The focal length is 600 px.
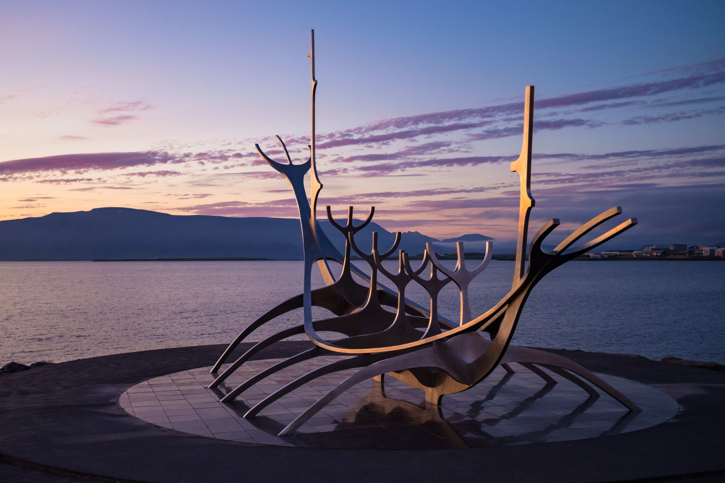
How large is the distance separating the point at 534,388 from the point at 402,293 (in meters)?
3.72

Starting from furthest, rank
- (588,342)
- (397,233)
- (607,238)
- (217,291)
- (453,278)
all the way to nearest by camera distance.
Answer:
1. (217,291)
2. (588,342)
3. (397,233)
4. (453,278)
5. (607,238)

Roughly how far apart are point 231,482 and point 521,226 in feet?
16.3

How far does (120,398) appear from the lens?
39.3ft

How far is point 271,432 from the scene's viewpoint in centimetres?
947

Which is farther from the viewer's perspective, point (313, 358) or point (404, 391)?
point (313, 358)

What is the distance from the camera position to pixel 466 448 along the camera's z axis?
8.45 m

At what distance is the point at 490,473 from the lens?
741cm

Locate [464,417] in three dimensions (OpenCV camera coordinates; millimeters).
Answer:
(1782, 3074, 10492)

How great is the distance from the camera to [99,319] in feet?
144

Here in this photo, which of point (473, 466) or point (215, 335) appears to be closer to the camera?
point (473, 466)

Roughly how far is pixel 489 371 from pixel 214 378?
7371mm

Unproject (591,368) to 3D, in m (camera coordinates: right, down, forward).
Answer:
(5.96, 3.30, 15.60)

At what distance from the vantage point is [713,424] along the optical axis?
975cm

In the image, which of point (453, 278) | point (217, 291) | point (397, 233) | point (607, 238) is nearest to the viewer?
point (607, 238)

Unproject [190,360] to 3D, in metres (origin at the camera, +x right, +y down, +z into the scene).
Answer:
(-4.83, 3.34, 16.88)

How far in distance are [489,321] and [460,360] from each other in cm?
138

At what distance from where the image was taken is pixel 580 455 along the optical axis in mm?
8125

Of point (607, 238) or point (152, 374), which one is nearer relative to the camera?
point (607, 238)

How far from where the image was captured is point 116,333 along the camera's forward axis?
118 feet

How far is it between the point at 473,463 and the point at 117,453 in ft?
15.7

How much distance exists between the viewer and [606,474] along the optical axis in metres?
7.37

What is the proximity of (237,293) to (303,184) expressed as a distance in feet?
190
